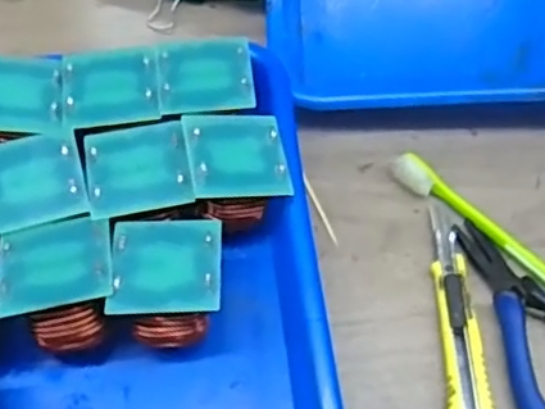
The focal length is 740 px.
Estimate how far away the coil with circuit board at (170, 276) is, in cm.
33.5
